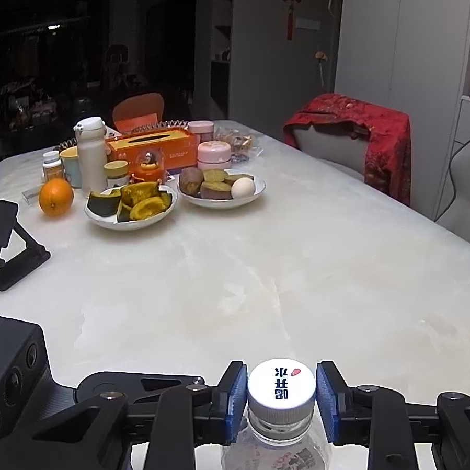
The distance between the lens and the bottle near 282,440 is 5 in.
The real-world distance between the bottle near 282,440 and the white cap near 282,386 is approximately 1 in.
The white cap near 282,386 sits 5 in from the camera.
